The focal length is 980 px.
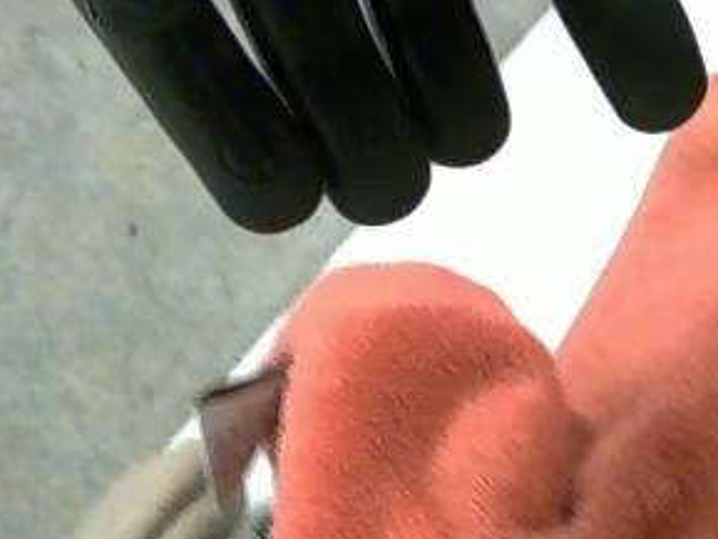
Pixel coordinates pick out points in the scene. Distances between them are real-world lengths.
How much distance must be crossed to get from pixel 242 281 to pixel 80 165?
0.361 ft

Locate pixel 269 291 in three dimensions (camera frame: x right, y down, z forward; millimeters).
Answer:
(-51, 13, 598)

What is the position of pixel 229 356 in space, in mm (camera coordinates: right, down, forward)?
(-74, 51, 599)

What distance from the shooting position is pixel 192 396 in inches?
23.55

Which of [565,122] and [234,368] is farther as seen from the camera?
[234,368]

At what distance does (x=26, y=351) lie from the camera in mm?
570

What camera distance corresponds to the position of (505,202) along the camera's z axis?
449 mm

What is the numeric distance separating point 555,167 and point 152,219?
247mm

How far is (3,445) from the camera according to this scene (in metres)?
0.576

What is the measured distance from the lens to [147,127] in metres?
0.566

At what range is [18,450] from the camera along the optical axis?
579mm

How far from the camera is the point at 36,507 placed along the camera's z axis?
587 millimetres

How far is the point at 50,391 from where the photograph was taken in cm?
57.7

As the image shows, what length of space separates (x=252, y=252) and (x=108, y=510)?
0.270 meters

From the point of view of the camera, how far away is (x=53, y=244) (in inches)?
22.19

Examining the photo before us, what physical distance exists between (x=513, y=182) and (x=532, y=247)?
0.232ft

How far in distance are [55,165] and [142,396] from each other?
0.140 m

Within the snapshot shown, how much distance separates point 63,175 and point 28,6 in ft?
0.295

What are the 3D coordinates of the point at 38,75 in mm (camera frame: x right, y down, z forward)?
(-168, -103, 547)
